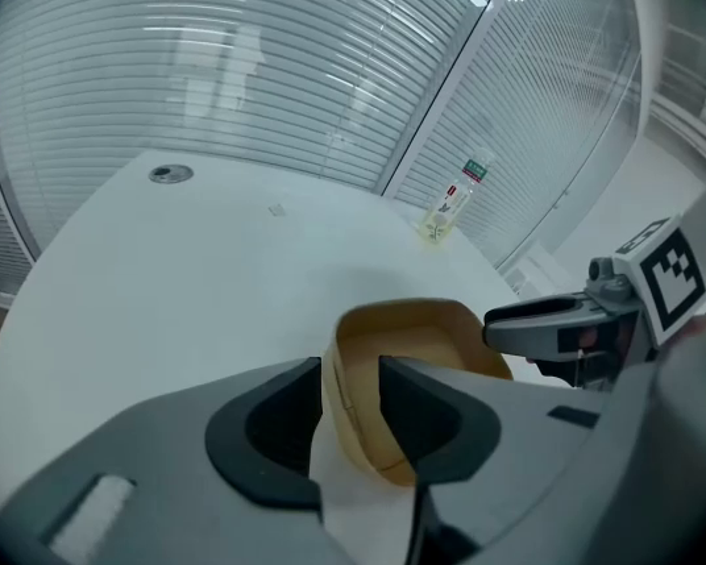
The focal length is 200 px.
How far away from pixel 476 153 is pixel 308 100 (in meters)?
0.318

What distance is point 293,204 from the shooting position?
0.269 m

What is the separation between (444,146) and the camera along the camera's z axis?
1.375ft

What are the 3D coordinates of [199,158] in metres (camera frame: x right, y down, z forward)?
(-0.260, -0.204, 0.245)

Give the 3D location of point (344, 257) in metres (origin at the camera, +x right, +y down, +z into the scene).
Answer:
(-0.011, -0.031, 0.243)

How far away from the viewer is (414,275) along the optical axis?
11.21 inches

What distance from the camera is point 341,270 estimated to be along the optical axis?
8.95 inches

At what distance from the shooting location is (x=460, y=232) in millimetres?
545

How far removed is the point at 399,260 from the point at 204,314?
0.253m

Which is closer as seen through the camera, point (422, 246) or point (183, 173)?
point (183, 173)

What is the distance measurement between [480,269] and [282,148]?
0.510 m

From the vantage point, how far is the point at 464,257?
426mm

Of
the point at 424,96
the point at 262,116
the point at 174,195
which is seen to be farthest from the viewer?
the point at 424,96

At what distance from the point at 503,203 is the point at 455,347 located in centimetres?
82.0

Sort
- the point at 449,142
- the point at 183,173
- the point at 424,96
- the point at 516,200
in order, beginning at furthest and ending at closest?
the point at 516,200, the point at 449,142, the point at 424,96, the point at 183,173

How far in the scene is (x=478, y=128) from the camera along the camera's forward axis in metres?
0.392

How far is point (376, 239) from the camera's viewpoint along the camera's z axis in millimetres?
305

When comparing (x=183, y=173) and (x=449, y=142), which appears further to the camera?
(x=449, y=142)

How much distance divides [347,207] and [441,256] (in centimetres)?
20.7

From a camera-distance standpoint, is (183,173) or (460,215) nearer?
(183,173)

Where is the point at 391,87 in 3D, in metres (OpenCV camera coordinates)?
(0.081, -0.385, 0.285)

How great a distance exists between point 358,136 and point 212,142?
0.295 metres

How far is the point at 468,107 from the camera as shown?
13.39 inches
